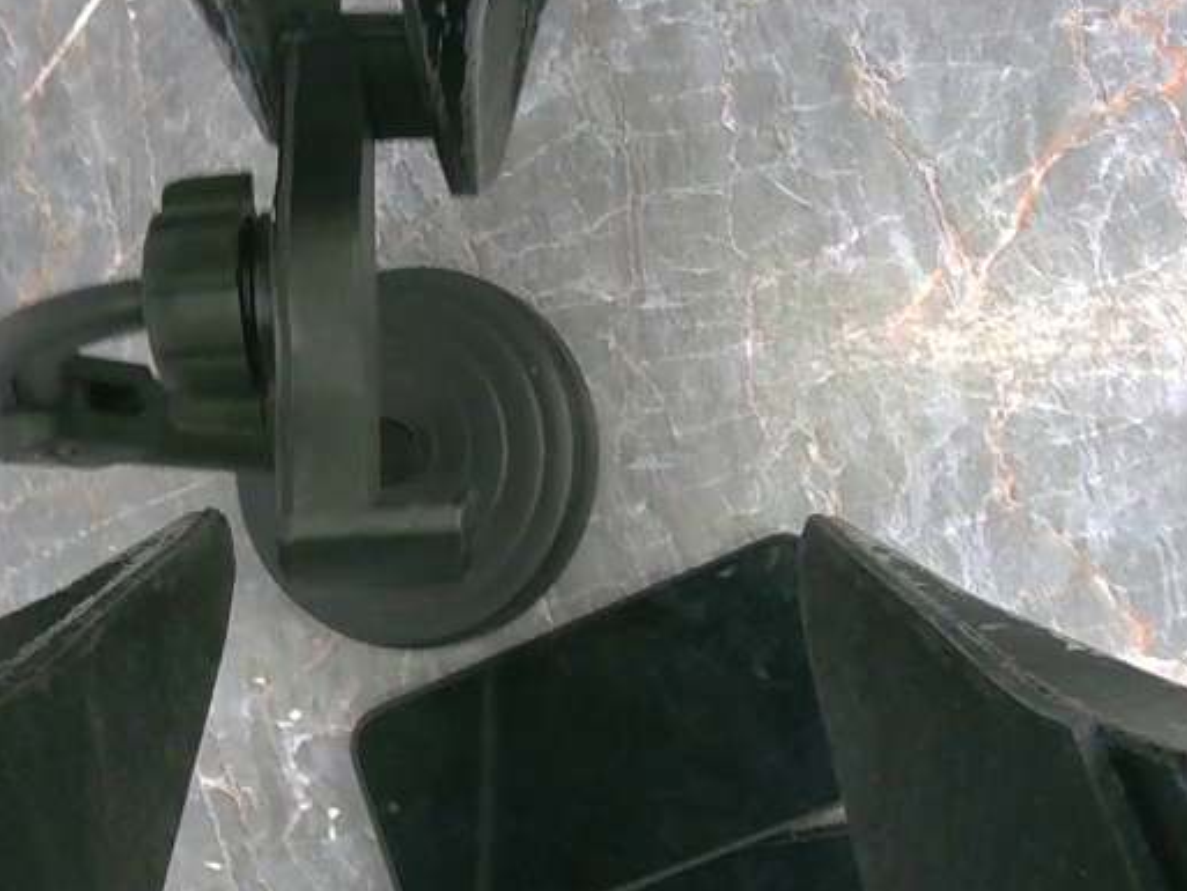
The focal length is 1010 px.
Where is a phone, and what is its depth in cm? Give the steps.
Position in the image: (614, 753)
Edge pixels: (560, 628), (658, 875)
Span in the image = √((658 - 560)² + (875 - 628)²) = 266 px
Physical span ≈ 7.1 cm
Distance = focal length × physical span / span in the image = 1010 × 7.1 / 266 = 27.0 cm
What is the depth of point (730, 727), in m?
0.27
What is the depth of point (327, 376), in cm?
11.6
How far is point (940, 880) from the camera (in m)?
0.10
